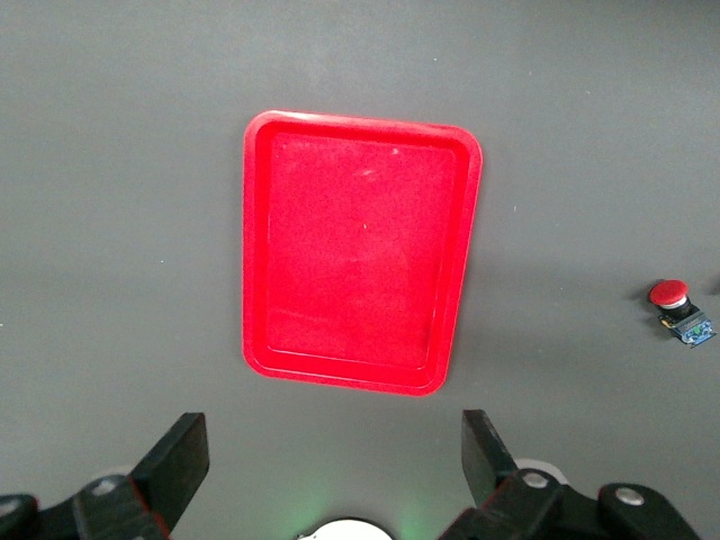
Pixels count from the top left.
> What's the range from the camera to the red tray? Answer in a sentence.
Relative to the camera, the red tray sits at a depth of 0.524 meters.
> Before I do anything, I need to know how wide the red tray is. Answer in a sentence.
For the red tray, the width is 0.268 meters.
